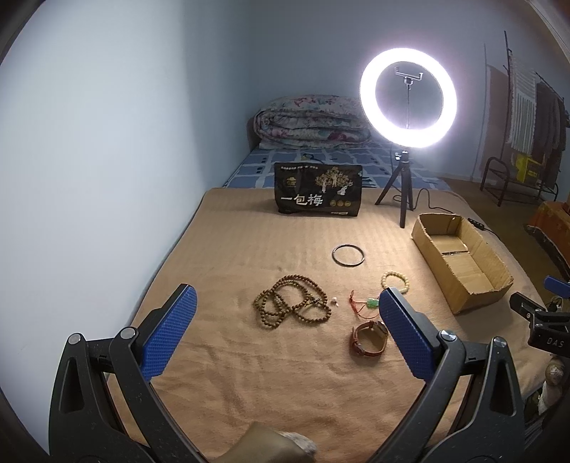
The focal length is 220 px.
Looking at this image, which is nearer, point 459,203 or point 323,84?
point 459,203

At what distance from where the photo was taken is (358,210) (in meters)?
0.584

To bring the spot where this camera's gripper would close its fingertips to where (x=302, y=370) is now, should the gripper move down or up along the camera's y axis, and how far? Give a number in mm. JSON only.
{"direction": "down", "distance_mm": 174}

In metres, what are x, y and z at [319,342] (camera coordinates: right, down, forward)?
(0.052, 0.181, 0.302)

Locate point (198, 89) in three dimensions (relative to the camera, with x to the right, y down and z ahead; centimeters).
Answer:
(-28.8, -44.6, 58.6)

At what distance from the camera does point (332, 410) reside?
0.207 metres

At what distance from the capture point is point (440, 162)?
1.694 metres

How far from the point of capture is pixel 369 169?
3.159 feet

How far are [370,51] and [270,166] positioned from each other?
1.280m

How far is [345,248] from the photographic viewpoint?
0.484 metres

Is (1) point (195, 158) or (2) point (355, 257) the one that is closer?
(2) point (355, 257)

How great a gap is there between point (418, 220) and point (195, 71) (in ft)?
2.556

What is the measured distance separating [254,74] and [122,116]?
4.222 feet

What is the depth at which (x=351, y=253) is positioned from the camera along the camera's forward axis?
1.544 feet

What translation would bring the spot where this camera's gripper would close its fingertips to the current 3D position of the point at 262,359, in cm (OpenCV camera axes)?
(-3.4, 16.5, 15.0)

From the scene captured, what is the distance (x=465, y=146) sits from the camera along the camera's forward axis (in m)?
1.547

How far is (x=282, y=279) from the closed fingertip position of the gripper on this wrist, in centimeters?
28.7

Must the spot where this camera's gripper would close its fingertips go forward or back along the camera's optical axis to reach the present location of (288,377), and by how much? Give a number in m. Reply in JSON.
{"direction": "forward", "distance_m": 0.124}

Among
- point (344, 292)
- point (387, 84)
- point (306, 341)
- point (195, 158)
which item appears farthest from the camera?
point (195, 158)

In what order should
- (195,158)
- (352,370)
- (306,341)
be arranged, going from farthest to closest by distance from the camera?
(195,158), (306,341), (352,370)

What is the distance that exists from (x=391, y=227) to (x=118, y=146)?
66.7 centimetres

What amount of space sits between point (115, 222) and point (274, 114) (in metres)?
1.071

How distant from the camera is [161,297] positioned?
36.9 centimetres

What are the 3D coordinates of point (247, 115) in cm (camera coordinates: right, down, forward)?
(-22.7, -63.6, 115.9)

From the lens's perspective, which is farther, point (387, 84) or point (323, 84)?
point (323, 84)

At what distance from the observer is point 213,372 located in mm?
259

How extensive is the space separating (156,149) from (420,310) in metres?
0.654
